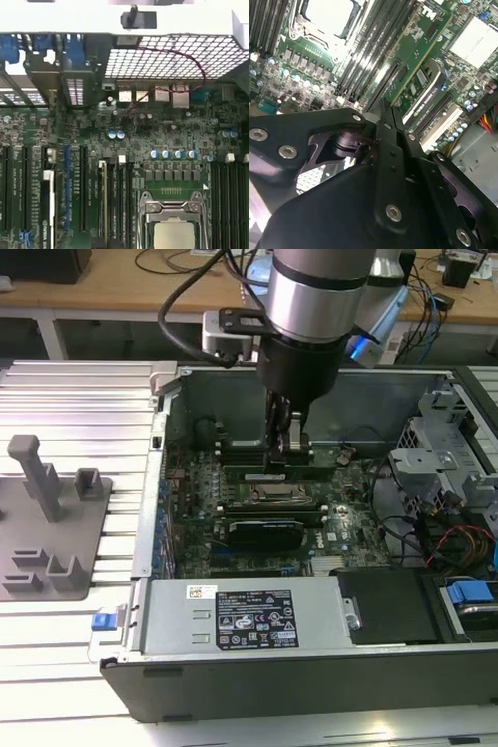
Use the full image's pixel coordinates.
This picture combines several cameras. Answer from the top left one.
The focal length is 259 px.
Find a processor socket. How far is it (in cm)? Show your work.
Position in the image: (174, 240)
Edges: (141, 233), (206, 233)
Size in the image = 206 - 141 = 65 px
True size ≈ 7.1 cm
Distance = focal length × true size / size in the image = 259 × 7.1 / 65 = 28.3 cm
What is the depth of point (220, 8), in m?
0.135
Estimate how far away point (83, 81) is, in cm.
19.3
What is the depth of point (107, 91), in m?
0.273
